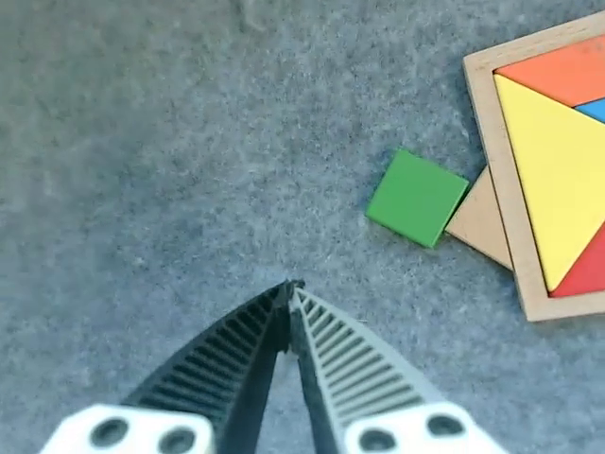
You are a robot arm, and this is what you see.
**Question:** From this vantage point, how far off is pixel (68,240)?
**Answer:** approx. 10.6 in

**Question:** From this vantage point, how far off is the green square at (417,198)?
**Answer:** approx. 7.7 in

**Question:** From this vantage point, how far off is pixel (533,70)?
**Answer:** approx. 7.0 in

**Question:** From this vantage point, how far off is pixel (428,372)?
**Answer:** approx. 8.1 in

**Question:** From this vantage point, how far off is pixel (85,72)?
**Answer:** approx. 10.3 in

**Question:** From this vantage point, how far off is pixel (56,404)?
**Answer:** approx. 10.9 in

**Question:** Camera-to-pixel (147,115) range?
**Answer:** approx. 9.8 in

**Question:** Give me the depth of pixel (231,74).
**Answer:** approx. 9.2 in

